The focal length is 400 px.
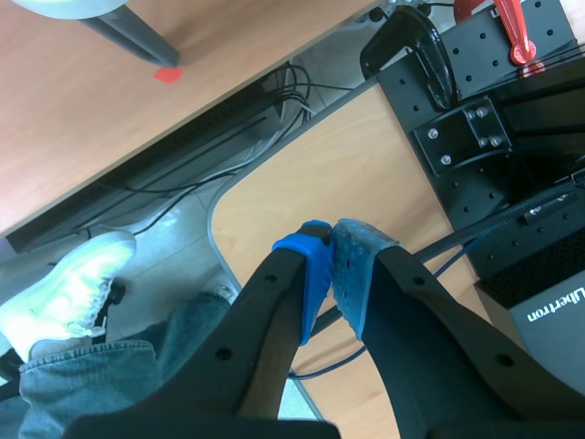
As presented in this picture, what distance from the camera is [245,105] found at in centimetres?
58.9

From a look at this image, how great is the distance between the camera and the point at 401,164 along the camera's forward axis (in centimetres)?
41.6

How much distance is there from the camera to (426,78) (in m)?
0.393

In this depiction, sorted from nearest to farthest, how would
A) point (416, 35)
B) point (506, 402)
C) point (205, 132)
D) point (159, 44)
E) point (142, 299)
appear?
1. point (506, 402)
2. point (159, 44)
3. point (416, 35)
4. point (205, 132)
5. point (142, 299)

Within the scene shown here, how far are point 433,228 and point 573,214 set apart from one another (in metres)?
0.150

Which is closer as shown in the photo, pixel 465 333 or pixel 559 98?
pixel 465 333

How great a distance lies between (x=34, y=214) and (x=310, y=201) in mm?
321

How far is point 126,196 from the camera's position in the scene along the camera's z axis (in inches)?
25.78

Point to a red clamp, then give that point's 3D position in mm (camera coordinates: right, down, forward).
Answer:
(511,16), at (210, -195, 373)

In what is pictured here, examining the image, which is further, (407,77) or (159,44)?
(407,77)

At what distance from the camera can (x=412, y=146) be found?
0.412 metres

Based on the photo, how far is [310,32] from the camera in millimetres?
411

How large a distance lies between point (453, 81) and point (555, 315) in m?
0.244

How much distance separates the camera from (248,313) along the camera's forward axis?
79 millimetres

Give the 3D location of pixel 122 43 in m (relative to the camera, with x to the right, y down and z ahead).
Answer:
(-0.150, -0.155, 0.348)

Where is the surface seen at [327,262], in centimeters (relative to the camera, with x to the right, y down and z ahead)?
(1.1, 1.3, 12.2)

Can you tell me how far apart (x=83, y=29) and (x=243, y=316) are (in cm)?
45.6

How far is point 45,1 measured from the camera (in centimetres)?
20.2
